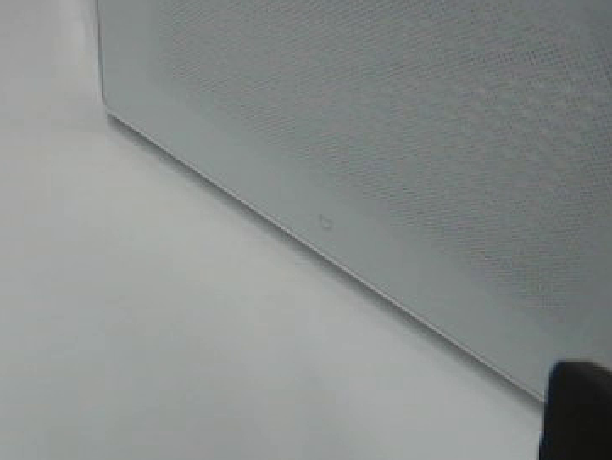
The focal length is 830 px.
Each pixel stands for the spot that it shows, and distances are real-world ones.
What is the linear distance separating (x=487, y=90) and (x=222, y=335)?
180 mm

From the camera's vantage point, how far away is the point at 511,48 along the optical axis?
12.43 inches

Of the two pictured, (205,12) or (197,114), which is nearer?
(205,12)

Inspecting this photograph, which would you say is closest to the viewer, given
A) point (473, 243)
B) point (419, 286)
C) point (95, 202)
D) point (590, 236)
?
point (590, 236)

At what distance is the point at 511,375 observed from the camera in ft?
1.377

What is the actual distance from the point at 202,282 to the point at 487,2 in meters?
0.211

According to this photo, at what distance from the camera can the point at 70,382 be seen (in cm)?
39.6

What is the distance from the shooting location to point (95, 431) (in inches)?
15.02

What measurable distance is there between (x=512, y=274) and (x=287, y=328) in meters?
0.117

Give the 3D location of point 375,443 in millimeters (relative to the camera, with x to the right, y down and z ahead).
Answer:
(32, 99, 397)

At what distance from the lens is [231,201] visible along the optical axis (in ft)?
1.603

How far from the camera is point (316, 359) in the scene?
0.423m

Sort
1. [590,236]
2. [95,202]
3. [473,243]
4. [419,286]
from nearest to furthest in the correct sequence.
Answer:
[590,236], [473,243], [419,286], [95,202]

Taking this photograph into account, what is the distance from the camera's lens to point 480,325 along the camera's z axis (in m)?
0.413

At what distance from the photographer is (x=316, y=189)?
0.432 metres

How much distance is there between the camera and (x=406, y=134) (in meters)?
0.372

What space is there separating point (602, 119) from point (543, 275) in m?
0.083

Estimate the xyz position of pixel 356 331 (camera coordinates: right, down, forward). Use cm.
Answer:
(2.6, 5.3, 43.7)

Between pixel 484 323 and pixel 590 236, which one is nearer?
pixel 590 236

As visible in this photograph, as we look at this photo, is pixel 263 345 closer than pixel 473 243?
No

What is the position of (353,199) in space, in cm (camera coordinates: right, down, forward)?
(2.3, -1.5, 41.8)

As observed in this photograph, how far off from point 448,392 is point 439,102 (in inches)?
5.90

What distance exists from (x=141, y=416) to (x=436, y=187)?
0.172m
